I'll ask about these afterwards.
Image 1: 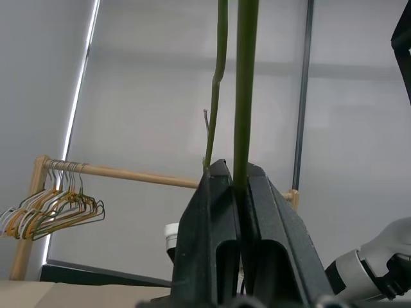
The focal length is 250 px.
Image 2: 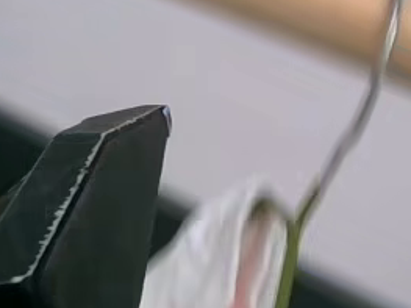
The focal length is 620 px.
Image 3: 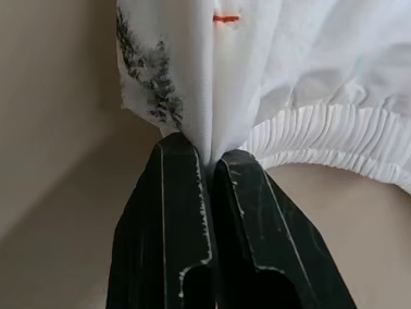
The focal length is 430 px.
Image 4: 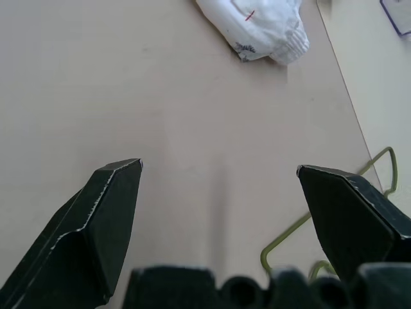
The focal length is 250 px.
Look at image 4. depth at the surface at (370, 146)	30.5 cm.
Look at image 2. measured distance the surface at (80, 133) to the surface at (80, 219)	1.7 cm.
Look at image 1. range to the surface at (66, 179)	71.9 cm.
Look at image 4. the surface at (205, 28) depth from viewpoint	19.2 cm.
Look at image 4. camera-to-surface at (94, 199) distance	6.4 cm.
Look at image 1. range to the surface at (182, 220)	7.0 cm.
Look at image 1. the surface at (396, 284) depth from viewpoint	28.8 cm.
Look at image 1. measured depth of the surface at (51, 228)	63.1 cm.
